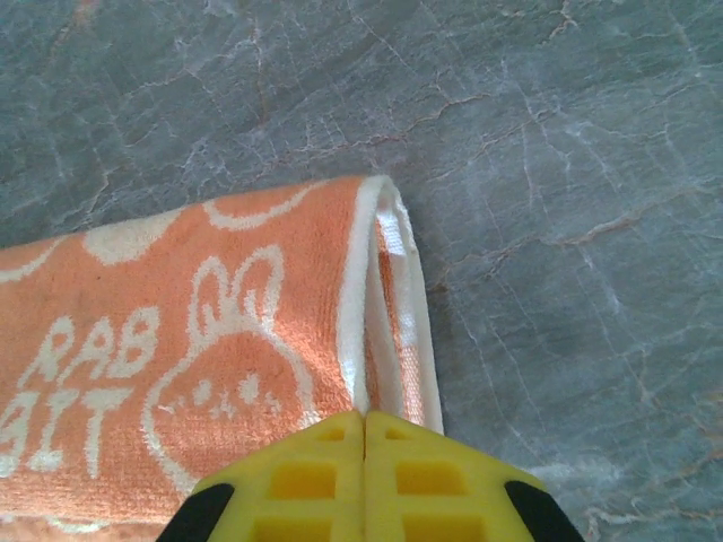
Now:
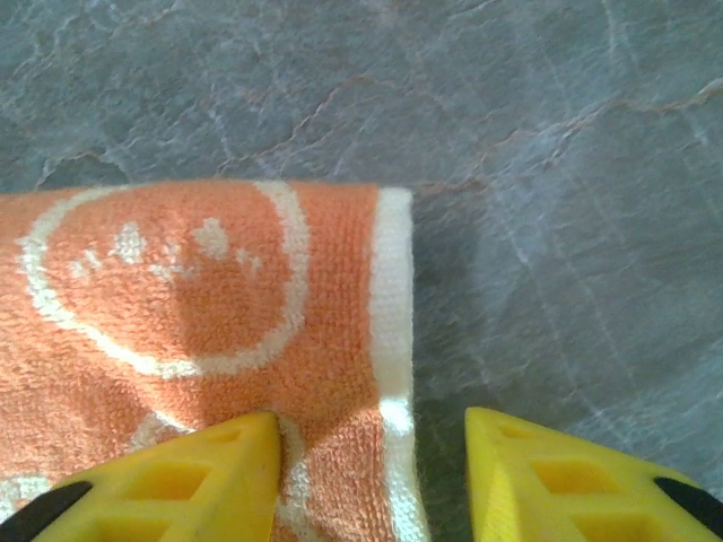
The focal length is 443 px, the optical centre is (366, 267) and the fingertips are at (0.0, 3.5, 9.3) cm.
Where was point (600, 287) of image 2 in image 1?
[520, 356]
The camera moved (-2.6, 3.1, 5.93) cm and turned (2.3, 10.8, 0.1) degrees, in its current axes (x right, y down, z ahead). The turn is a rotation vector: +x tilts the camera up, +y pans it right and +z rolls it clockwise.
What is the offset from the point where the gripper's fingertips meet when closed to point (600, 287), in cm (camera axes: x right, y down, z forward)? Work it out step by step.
In image 1: (520, 356)
Lens distortion: small
Corrected for the turn = (520, 356) rotated by (-2.3, -10.8, -0.1) degrees = (432, 370)
Disparity in x = 432 - 600 = -168 px
Pixels from centre = 432 - 366 = 66 px
Depth = (focal length * move right - pixels from centre * move ahead) / disparity = (443 * (-2.6) - 66 * 5.93) / (-168) = (-1151.8 - 391.38) / (-168) = -1543.18 / (-168) = 9.2 cm
Right of the camera = (x - centre x) * depth / focal length = (600 - 366) * 9.2 / 443 = 4.9 cm
Down from the camera = (y - centre y) * depth / focal length = (287 - 267) * 9.2 / 443 = 0.4 cm
Offset = (right, down, depth) - fingertips = (4.9, 0.4, 9.2) - (0.0, 3.5, 9.3) = (4.9, -3.1, -0.1) cm
Would the fingertips close on that exact spot? no
